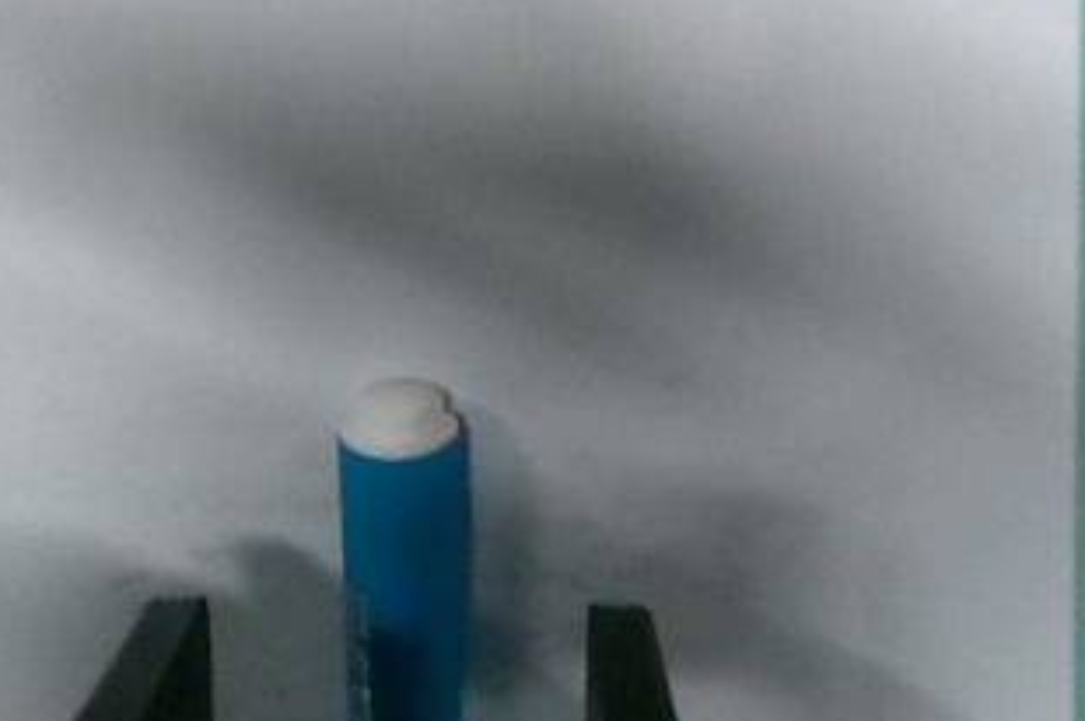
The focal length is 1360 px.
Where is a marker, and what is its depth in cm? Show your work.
Position in the image: (404, 446)
Opposite edges: (351, 701), (460, 701)
Span in pixels = 460 − 351 = 109 px
True span ≈ 1.4 cm
Depth = focal length × true span ÷ span in pixels = 1360 × 1.4 ÷ 109 = 17.5 cm
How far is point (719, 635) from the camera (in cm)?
18.3
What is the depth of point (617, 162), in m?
0.172
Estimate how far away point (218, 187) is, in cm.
17.6
